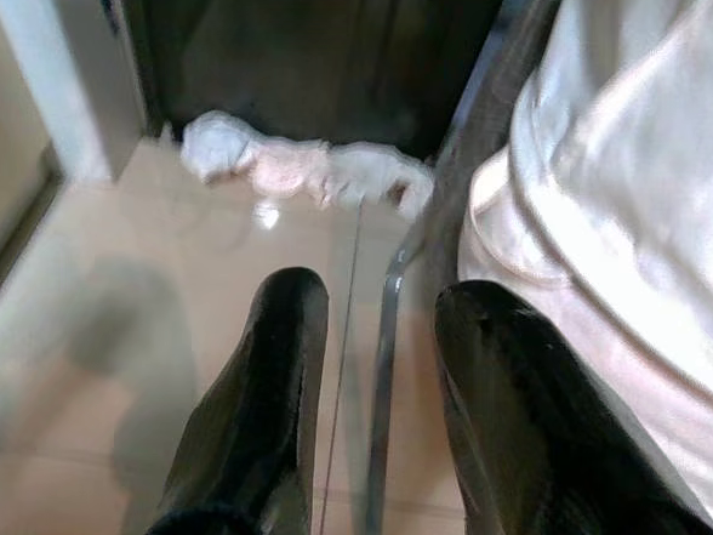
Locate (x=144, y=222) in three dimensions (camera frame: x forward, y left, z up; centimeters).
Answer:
(86.9, 38.0, 8.0)

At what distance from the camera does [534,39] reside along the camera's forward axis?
1.372 ft

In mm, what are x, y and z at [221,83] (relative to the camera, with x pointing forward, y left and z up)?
(906, 252, 344)

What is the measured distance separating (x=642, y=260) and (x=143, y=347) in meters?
0.753

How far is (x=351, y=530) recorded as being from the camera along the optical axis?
667mm

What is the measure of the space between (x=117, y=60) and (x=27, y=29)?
15.1cm

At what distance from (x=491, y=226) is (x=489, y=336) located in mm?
234

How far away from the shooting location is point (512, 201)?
281 millimetres

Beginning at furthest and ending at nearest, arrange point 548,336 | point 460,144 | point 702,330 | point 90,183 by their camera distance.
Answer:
point 90,183
point 460,144
point 702,330
point 548,336

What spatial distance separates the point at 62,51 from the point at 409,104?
1.892 ft

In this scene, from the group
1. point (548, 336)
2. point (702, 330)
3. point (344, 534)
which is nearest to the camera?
point (548, 336)

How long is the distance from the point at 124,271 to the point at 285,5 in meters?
0.522

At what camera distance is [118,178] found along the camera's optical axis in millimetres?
902

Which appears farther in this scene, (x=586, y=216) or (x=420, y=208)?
(x=420, y=208)

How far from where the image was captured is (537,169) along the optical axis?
25.9cm

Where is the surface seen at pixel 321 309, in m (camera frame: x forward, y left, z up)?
(0.097, 0.007, -0.008)

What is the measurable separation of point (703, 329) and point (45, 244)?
0.931m

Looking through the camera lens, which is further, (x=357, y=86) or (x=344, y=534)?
(x=357, y=86)

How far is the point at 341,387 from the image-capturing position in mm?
771

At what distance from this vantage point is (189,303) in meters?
0.817

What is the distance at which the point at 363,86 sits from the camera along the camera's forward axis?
89.8cm

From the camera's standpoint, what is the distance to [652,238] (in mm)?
209

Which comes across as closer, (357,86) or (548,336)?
(548,336)
